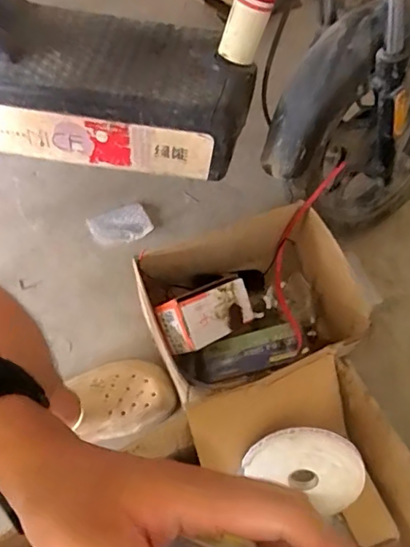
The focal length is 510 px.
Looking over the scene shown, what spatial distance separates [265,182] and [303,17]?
1.896 feet

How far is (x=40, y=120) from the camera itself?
82.6 cm

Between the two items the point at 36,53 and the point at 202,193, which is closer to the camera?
the point at 36,53

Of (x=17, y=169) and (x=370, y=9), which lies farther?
(x=17, y=169)

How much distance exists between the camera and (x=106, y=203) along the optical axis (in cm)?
114.1

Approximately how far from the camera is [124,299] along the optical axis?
0.983m

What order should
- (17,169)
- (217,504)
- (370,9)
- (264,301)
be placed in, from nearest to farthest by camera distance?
(217,504)
(370,9)
(264,301)
(17,169)

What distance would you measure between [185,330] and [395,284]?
49.8cm

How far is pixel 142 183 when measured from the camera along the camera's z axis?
3.770ft

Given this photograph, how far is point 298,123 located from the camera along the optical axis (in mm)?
885

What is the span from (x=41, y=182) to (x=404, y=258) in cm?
78.9

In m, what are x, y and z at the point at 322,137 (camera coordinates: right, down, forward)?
(0.191, -0.217, 0.868)

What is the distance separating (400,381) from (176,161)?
1.867 ft

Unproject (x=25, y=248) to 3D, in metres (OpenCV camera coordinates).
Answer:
(-0.353, -0.045, 1.014)

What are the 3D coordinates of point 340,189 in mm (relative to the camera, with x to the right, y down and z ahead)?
(261, -157, 1011)

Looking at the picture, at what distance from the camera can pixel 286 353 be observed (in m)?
0.834

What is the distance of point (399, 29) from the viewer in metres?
0.776

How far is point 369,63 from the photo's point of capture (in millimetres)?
820

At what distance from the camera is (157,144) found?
83.8cm

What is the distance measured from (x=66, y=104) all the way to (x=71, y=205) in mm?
361

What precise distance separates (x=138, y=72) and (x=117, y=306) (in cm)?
40.4

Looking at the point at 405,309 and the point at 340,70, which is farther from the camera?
the point at 405,309

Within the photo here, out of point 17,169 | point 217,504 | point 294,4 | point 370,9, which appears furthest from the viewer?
point 294,4
